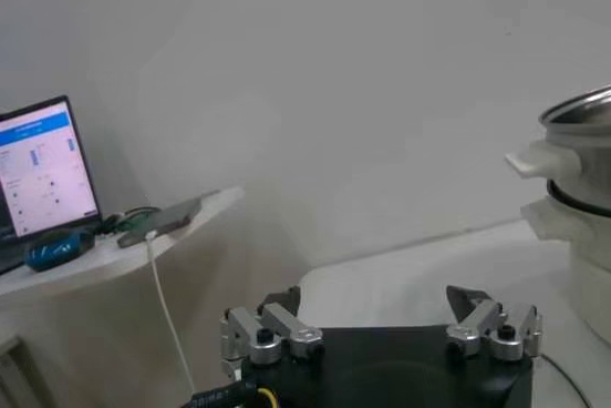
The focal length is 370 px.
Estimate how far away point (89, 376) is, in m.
0.963
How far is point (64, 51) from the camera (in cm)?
70.5
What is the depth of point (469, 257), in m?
0.607
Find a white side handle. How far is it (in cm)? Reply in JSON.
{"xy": [547, 161], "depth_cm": 30.6}
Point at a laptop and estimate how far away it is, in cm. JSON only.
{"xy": [48, 202], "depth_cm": 69.5}
